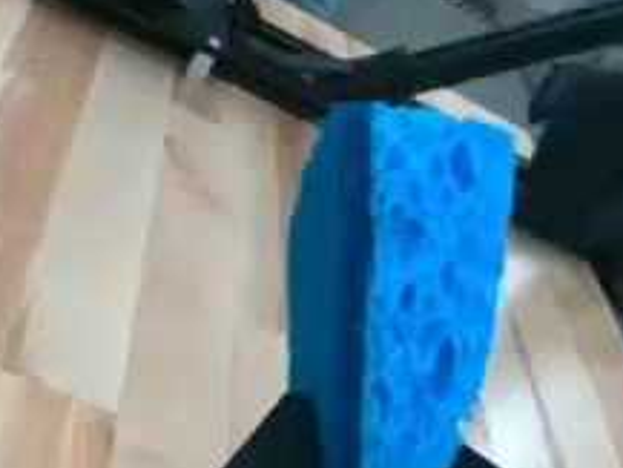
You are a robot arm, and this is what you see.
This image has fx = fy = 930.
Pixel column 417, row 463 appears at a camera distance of 8.1 cm.
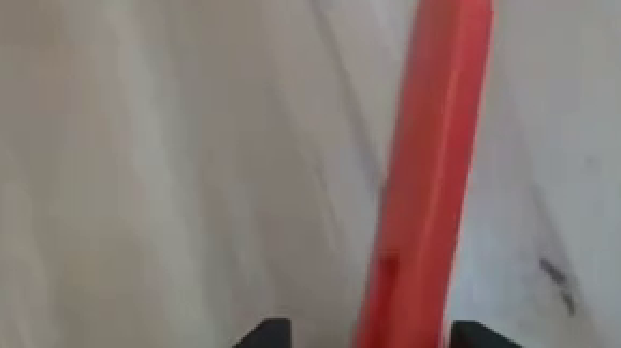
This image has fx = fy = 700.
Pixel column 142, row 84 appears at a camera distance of 13.4 cm.
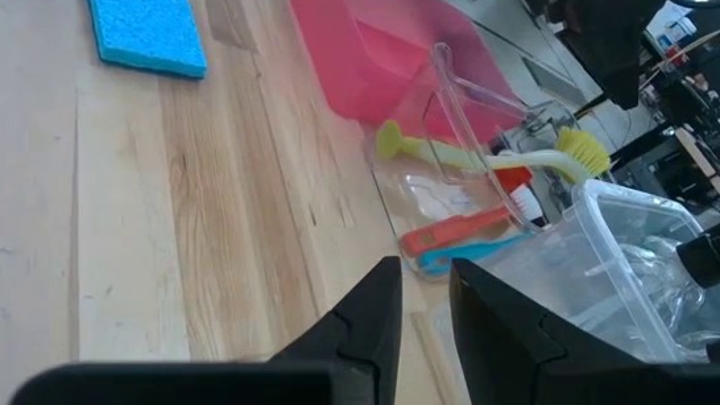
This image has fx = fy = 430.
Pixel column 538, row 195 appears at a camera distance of 51.5 cm.
